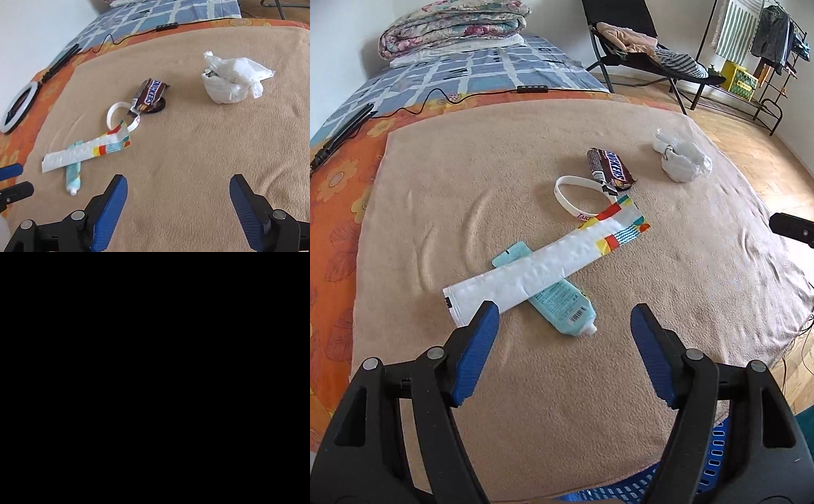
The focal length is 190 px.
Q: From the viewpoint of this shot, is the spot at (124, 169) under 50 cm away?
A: yes
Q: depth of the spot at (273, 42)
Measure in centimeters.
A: 31.0 cm
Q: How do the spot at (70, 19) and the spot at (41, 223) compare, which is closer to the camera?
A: the spot at (41, 223)
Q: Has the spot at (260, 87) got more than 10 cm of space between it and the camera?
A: yes
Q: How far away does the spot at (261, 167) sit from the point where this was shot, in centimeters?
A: 19.0 cm
